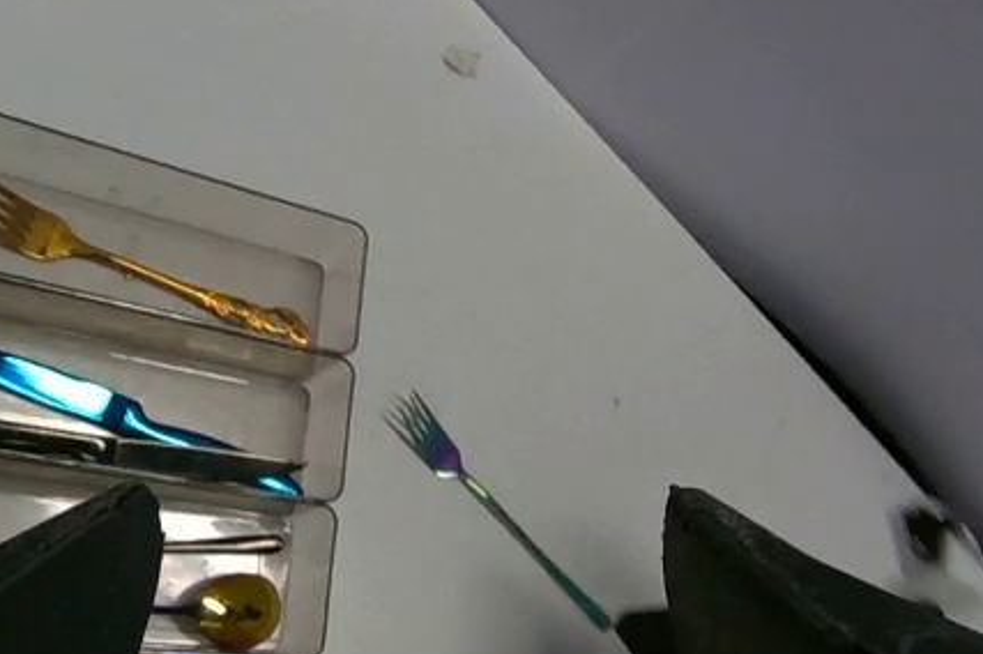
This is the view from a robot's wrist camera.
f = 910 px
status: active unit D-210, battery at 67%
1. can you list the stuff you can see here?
there are a couple of forks, some knives, a gold spoon, another utensil's handle, clear bins, a white table and dark gripper fingers.
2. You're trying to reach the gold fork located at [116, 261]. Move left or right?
left
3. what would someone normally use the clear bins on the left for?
they're normally used to keep cutlery sorted and tidy.
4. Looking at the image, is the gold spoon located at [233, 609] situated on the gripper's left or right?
left
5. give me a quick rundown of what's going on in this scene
a gripper is held over a white table with clear bins of cutlery on the left. one multicoloured fork is lying loose on the table, outside the bins. the table's edge cuts diagonally across the right side, with a plain grey area beyond it.
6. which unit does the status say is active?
the active unit is D-210.
